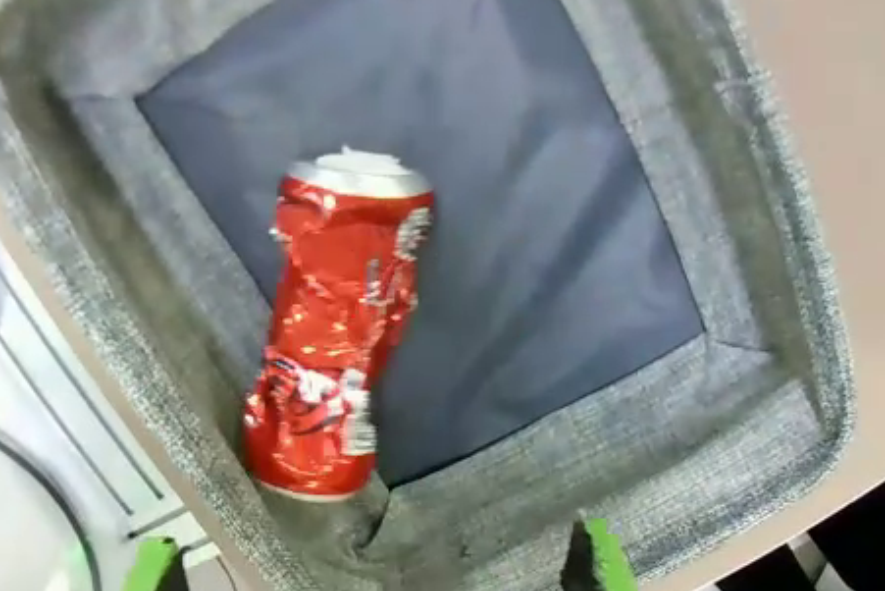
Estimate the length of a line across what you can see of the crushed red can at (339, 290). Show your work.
Real size ~ 12.6 cm
Edges: (301, 500), (365, 152)
Size in pixels = sqrt((365 - 301)**2 + (500 - 152)**2) = 354 px
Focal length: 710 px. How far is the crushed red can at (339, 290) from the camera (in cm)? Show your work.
Distance from the camera = focal length * real size / size in pixels = 710 * 12.6 / 354 = 25.3 cm
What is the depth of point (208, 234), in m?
0.28
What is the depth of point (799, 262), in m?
0.21
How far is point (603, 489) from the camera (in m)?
0.28
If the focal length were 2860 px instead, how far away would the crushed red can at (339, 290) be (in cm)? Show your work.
Distance from the camera = focal length * real size / size in pixels = 2860 * 12.6 / 354 = 101.8 cm
